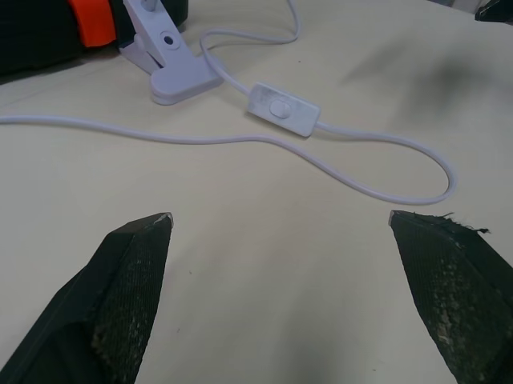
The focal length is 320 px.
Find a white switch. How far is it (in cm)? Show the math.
Position in the image: (280, 108)
Edges: (271, 104), (290, 114)
Apparent size = √((290 - 271)² + (114 - 104)²) = 21 px
True size ≈ 1.7 cm
Distance = focal length · true size / apparent size = 320 · 1.7 / 21 = 25.9 cm
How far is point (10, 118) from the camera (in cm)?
22.3
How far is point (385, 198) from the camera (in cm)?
22.5
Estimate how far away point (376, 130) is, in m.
0.28
